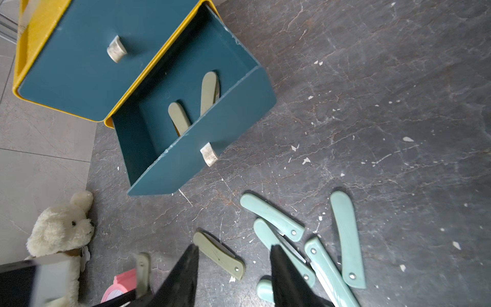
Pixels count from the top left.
From the hand camera's perspective, the drawer at column 164, row 160 is offset from the gripper centerline by 0.5 cm up.
In the gripper's forward direction, the gap from the tips to the drawer at column 164, row 160 measures 8.9 cm.
In this image, the drawer at column 164, row 160 sits on the gripper's left.
